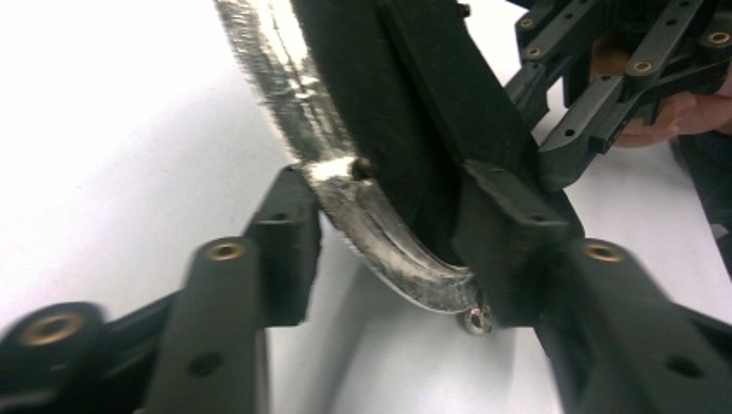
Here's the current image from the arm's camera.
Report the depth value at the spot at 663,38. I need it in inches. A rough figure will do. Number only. 5
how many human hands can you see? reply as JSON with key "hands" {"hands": 1}
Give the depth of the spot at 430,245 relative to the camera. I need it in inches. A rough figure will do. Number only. 4
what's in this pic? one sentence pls Black jaws in the foreground are on either side of a dark item with a shiny, curved silver edge over a pale surface, with part of a person's hand and more black linkage at the upper right.
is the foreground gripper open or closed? open, jaws apart
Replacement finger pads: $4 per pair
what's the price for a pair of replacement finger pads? $4 per pair
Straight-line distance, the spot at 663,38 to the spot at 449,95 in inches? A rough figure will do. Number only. 4
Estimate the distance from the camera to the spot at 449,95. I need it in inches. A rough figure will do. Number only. 4
